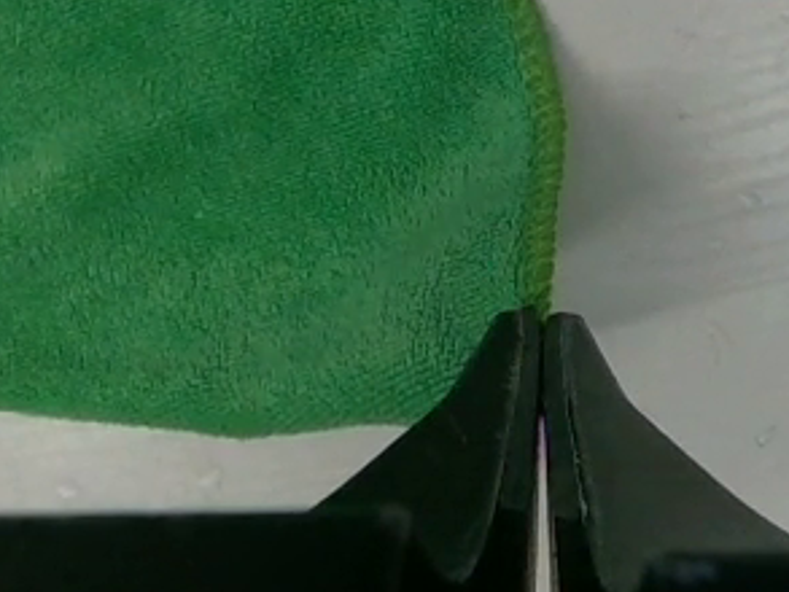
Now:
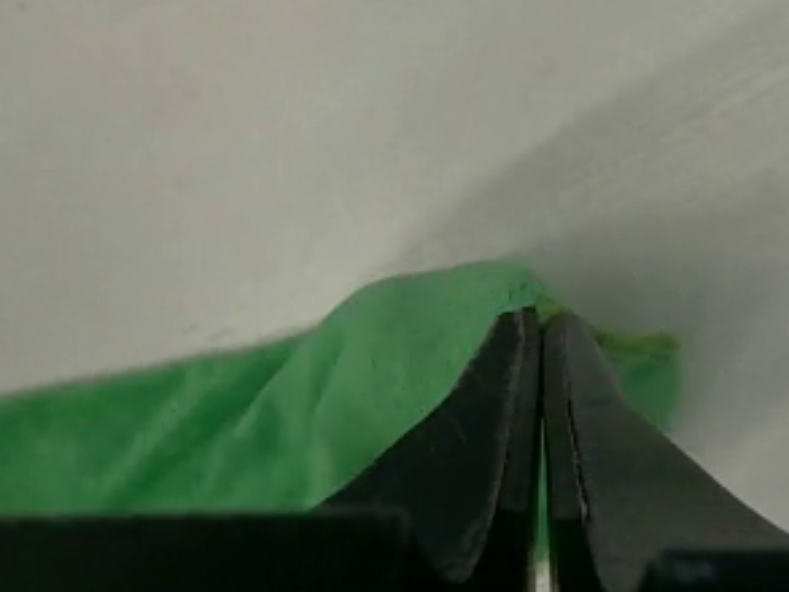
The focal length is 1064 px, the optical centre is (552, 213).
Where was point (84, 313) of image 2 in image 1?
out of view
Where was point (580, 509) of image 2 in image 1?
on the gripper
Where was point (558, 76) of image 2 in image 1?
out of view
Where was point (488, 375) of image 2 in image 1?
on the gripper
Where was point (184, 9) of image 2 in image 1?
out of view
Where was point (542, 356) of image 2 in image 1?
on the gripper
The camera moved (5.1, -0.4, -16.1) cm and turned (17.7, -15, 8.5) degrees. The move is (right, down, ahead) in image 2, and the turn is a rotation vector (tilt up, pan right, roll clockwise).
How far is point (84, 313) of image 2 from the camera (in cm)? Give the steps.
In image 1: out of view, so can't triangulate
Estimated depth ≈ 39.1 cm
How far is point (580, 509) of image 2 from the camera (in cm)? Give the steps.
In image 1: it moves with the camera, so can't triangulate
Estimated depth ≈ 8.1 cm
